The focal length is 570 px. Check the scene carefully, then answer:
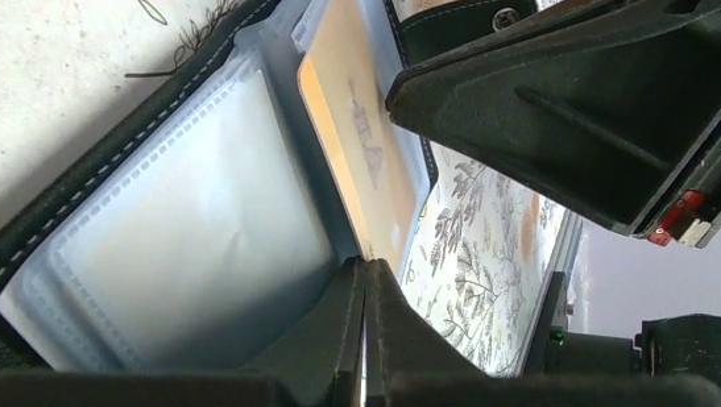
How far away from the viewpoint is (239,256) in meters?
0.111

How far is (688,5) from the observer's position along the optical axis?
5.73 inches

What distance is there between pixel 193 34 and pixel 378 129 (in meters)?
0.066

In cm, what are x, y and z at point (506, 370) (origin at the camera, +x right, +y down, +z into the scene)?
(9.2, 10.6, 35.6)

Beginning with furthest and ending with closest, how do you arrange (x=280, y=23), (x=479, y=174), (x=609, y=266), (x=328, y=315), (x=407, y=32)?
(x=609, y=266)
(x=479, y=174)
(x=407, y=32)
(x=280, y=23)
(x=328, y=315)

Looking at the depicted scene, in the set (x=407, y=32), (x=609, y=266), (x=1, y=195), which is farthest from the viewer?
(x=609, y=266)

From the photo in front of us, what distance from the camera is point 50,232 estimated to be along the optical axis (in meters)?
0.079

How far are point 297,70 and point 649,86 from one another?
10.1 cm

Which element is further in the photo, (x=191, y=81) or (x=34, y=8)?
(x=191, y=81)

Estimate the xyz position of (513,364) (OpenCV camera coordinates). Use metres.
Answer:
(0.101, 0.106, 0.371)

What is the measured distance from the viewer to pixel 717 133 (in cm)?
15.3

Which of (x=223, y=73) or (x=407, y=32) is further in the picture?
(x=407, y=32)

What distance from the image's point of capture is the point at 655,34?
0.476 feet

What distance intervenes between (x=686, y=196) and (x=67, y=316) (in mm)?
161

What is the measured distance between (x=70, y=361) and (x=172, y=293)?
0.064 ft

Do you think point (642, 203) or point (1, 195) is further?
point (642, 203)

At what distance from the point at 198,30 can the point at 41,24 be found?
0.034 m

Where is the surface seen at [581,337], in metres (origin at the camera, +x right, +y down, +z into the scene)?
(0.167, 0.101, 0.423)

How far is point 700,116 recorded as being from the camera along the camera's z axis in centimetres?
15.4

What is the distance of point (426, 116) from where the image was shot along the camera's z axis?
0.161 metres

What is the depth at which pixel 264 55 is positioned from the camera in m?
0.117

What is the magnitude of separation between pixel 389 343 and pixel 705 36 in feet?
0.406

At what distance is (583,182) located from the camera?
0.169m
